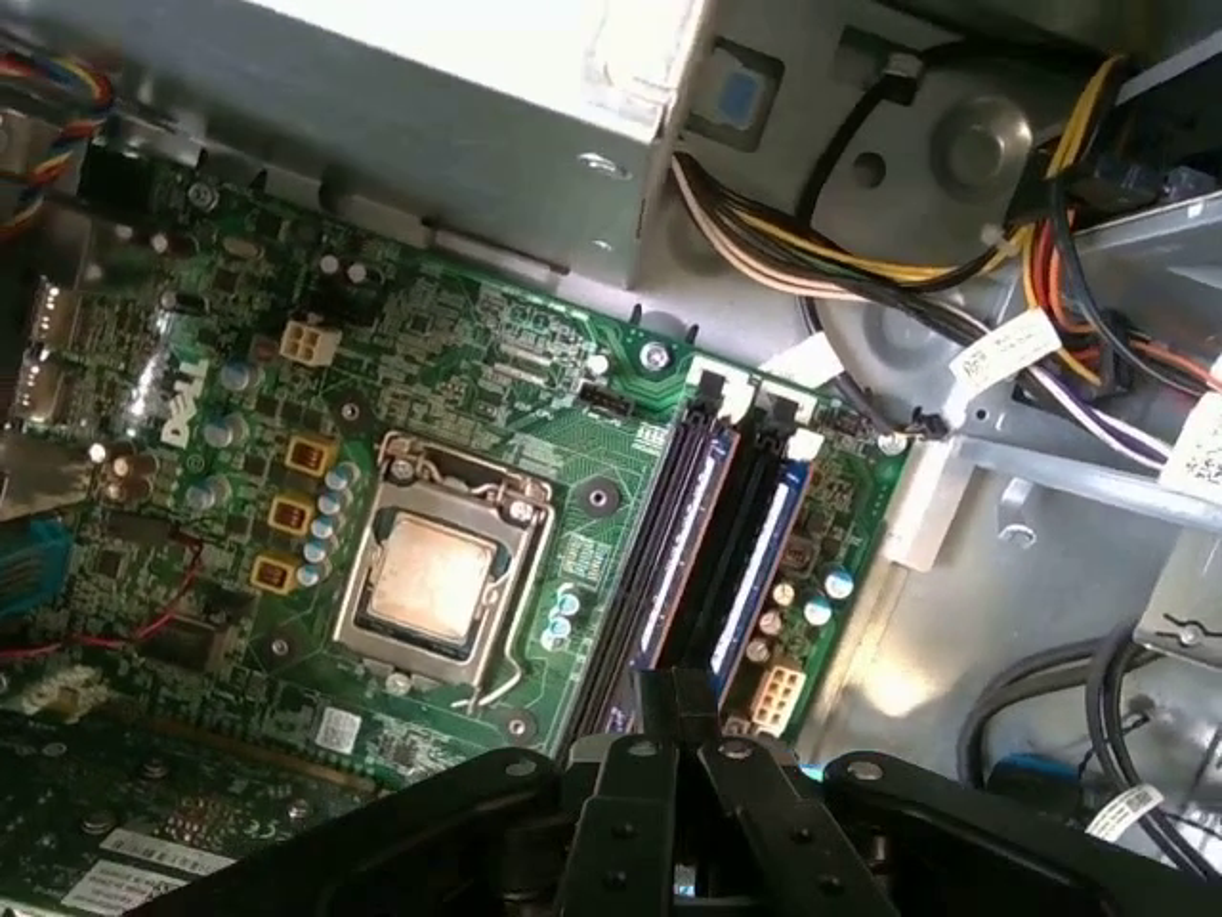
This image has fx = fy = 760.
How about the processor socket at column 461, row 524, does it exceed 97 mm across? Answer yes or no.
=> no
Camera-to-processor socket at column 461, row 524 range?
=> about 214 mm
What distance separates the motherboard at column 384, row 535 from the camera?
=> about 217 mm
